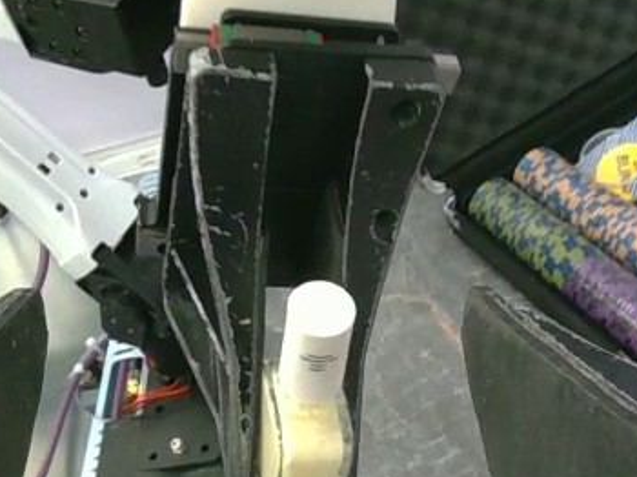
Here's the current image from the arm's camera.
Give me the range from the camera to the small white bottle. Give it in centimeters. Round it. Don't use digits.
nineteen centimetres
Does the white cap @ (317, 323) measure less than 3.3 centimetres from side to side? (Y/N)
Y
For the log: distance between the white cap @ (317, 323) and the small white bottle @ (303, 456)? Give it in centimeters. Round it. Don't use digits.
four centimetres
